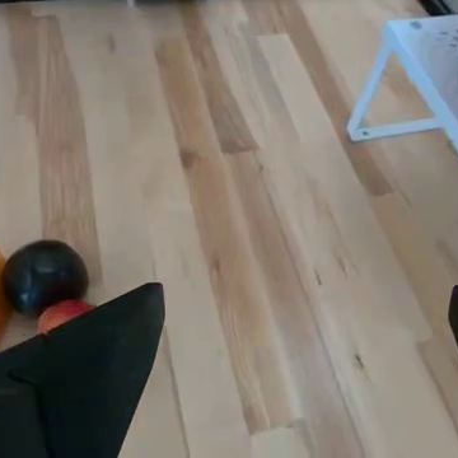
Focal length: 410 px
lateral correction for the red fruit near 56,311 - left 162 mm
gripper advance to level with the red fruit near 56,311 - 153 mm
